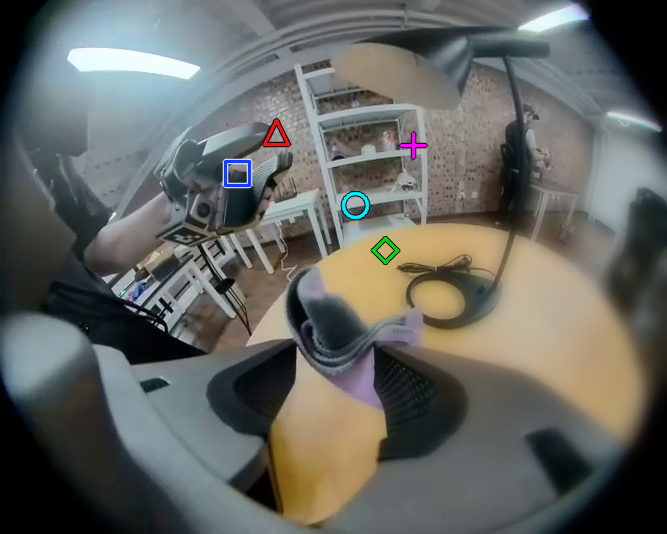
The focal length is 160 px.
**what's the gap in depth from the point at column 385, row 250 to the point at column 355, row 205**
Something like 1.03 m.

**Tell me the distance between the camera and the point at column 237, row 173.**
Depth: 0.18 m.

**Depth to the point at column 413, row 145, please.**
1.59 m, roughly.

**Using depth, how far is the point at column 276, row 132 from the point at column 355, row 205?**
approx 1.50 m

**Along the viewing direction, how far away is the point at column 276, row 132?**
It's about 1.65 m away.

